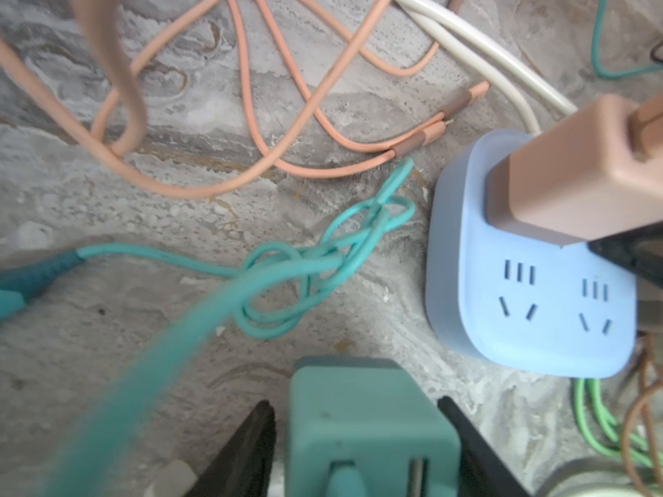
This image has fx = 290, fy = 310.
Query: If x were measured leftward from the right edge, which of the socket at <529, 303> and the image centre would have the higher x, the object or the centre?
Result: the centre
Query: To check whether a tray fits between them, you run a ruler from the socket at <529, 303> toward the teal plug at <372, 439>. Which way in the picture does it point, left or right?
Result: left
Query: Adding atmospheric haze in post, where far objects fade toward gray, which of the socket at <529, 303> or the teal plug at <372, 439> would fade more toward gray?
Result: the socket
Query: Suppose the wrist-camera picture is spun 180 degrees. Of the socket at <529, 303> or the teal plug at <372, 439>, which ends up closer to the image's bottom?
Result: the socket
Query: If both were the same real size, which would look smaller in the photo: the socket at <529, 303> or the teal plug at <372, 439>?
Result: the socket
